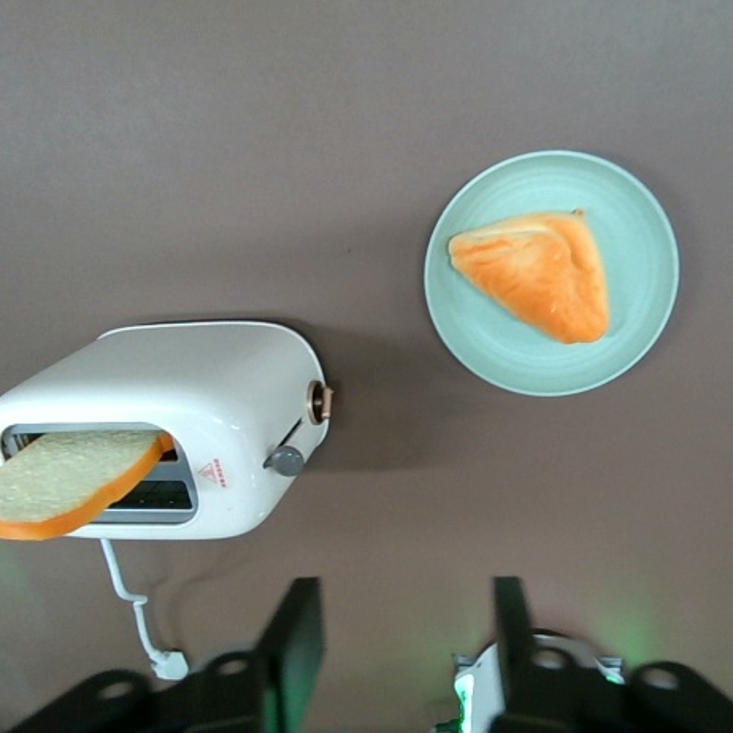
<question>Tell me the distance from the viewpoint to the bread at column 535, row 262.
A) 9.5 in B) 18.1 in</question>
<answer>B)</answer>
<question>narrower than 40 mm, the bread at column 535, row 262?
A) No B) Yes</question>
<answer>A)</answer>
